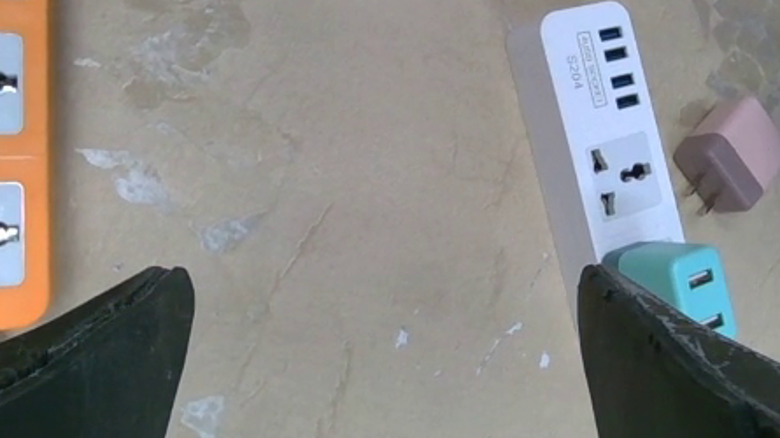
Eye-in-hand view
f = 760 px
Q1. Turning the picture 90 degrees anticlockwise into portrait, which half would hold the plug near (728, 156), the bottom or top?
A1. top

Q2. Of left or right, which half of the picture contains the plug?
A2. right

